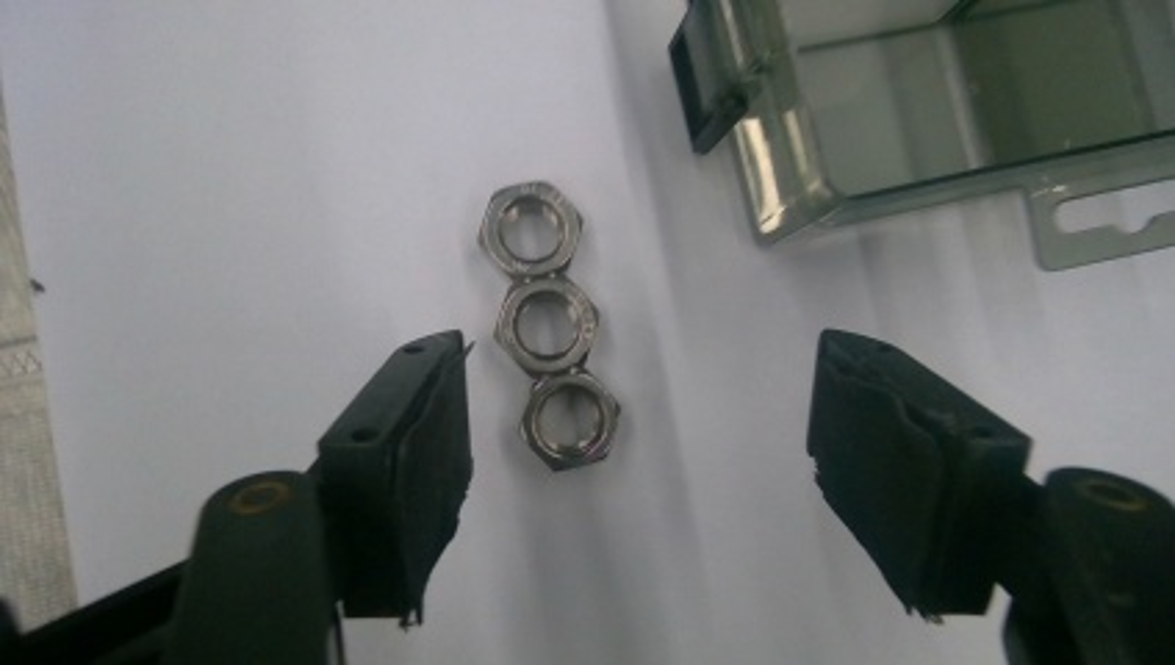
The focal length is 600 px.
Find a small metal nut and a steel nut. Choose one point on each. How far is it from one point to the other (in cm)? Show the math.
Small metal nut: at (563, 455), depth: about 13.5 cm
Steel nut: at (555, 289), depth: about 13.7 cm
Offset across the image: about 3.7 cm
Depth offset = 13.7 - 13.5 = 0.2 cm
Straight-line distance = sqrt(offset across the image^2 + depth offset^2) = sqrt(3.7^2 + 0.2^2) = 3.7 cm
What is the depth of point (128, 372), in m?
0.13
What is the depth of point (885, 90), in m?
0.15
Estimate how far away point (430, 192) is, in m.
0.14
